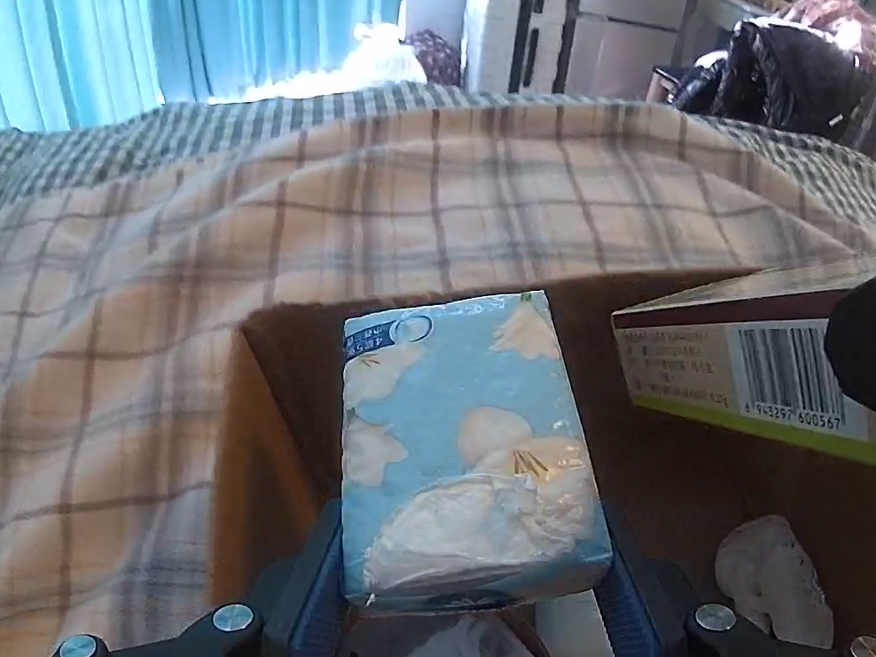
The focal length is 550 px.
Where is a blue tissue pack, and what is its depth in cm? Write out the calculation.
Location: (471, 443)
Edges: (343, 473), (584, 438)
Size in the image = √((584 − 343)² + (473 − 438)²) = 244 px
Actual size ≈ 4.8 cm
Distance = focal length × actual size / size in the image = 550 × 4.8 / 244 = 10.8 cm
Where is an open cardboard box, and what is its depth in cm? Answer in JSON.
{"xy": [245, 443], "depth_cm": 14.9}
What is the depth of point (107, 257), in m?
0.310
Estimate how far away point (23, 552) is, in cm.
17.2
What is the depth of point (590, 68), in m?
1.819
